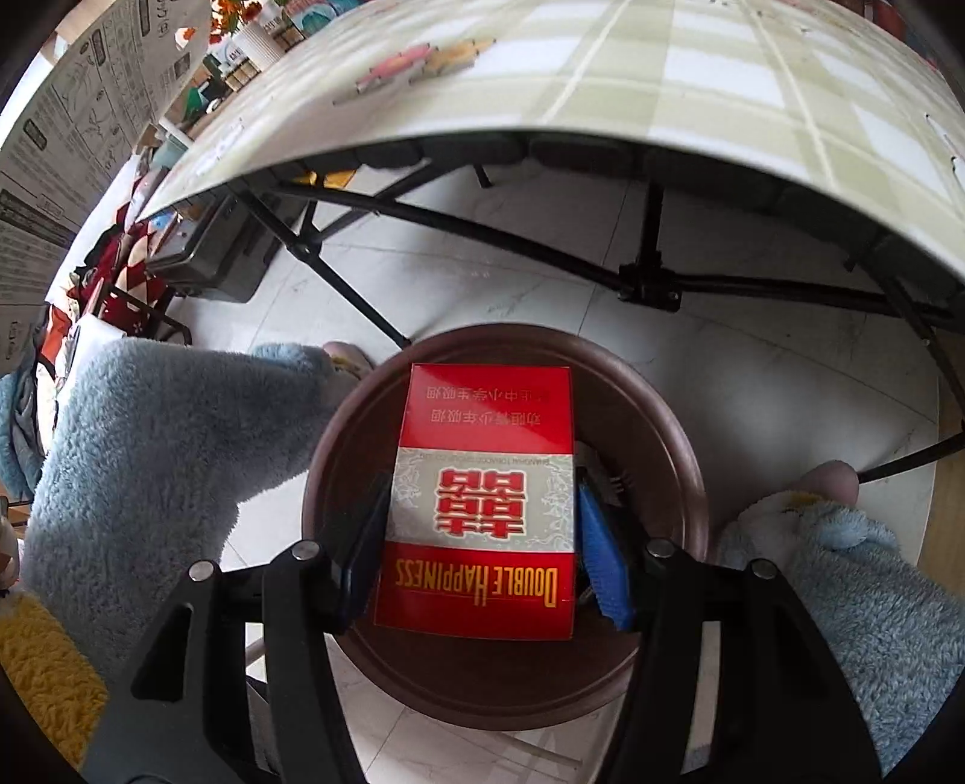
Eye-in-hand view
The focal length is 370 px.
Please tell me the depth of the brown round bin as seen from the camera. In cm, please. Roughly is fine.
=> 19 centimeters.
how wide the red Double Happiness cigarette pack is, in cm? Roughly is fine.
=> 5 centimeters.
